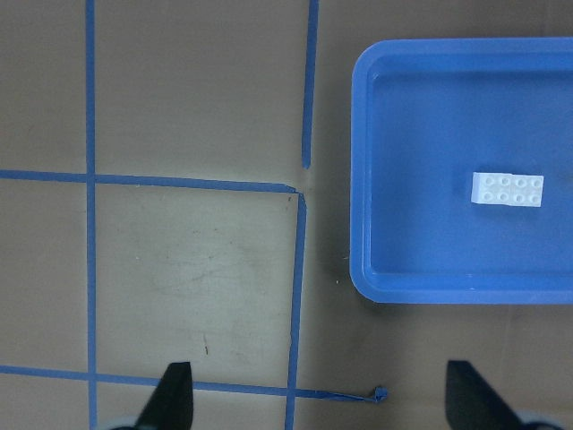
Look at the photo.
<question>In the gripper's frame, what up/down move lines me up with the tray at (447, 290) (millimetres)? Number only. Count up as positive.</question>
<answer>-50</answer>
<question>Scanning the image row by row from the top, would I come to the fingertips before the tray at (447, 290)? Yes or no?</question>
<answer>No</answer>
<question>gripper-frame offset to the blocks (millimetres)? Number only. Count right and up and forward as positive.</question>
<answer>(214, 57, 273)</answer>
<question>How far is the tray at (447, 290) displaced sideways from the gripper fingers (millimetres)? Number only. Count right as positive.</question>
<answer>155</answer>
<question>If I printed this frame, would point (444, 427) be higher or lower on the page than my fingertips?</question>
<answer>Lower</answer>
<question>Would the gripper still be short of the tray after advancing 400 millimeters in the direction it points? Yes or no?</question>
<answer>No</answer>
